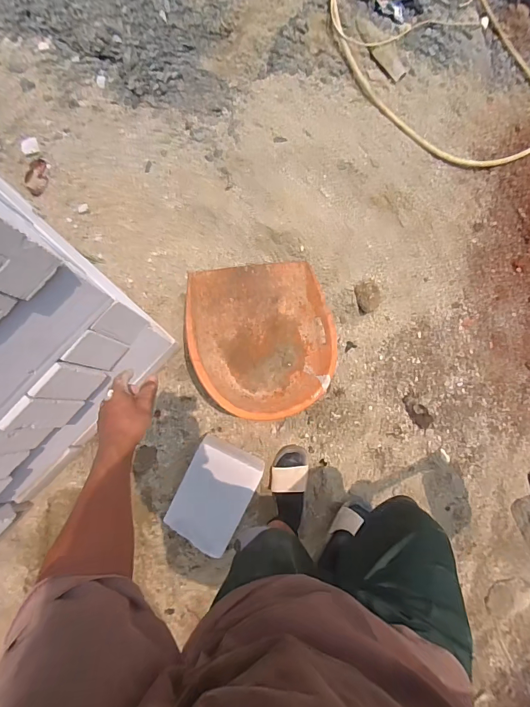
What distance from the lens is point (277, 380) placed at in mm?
1174

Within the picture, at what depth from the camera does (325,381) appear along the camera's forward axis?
3.573 ft

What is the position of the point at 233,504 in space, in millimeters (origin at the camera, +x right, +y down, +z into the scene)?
(-90, 437, 1097)

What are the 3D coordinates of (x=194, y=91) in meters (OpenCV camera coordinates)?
(-0.239, -0.888, 1.285)

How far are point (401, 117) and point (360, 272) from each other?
606 mm

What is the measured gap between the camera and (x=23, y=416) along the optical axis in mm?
711

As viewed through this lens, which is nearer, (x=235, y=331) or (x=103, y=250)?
(x=235, y=331)

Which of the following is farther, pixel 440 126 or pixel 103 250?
pixel 440 126

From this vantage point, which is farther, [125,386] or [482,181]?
[482,181]

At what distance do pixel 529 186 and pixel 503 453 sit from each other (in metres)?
0.97

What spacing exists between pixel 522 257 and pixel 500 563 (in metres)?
1.04

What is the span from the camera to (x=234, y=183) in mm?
1220

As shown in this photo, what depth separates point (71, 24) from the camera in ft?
4.27

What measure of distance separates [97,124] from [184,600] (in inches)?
62.67

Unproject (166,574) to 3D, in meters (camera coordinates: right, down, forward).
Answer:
(-0.308, 0.692, 1.188)

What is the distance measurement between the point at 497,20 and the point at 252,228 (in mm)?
1638

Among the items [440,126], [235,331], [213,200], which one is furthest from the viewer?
[440,126]

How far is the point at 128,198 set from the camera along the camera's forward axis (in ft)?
4.07

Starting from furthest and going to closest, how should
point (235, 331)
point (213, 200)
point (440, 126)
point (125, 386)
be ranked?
point (440, 126) > point (213, 200) > point (235, 331) > point (125, 386)

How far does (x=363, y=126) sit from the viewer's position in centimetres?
128.1

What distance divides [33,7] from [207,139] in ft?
2.62

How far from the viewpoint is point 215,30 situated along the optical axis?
129.9 cm

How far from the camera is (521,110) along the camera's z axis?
1.60 meters
